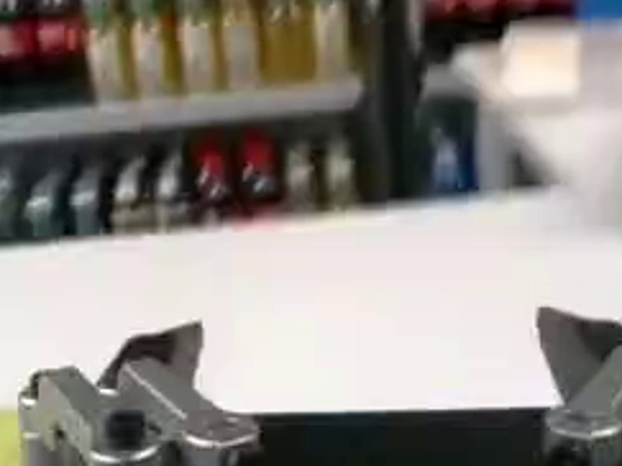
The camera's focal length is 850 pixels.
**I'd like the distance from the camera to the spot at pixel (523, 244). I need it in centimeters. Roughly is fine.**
The spot at pixel (523, 244) sits about 61 centimeters away.

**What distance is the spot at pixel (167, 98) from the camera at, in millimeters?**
I'd estimate 1388 millimeters.

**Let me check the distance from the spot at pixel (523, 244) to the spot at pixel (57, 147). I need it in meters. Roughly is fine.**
Around 1.18 meters.

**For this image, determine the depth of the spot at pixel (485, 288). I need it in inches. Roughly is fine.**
The spot at pixel (485, 288) sits about 22 inches away.

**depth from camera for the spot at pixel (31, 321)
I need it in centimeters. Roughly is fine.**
57 centimeters or so.

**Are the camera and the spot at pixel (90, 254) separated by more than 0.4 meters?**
Yep.

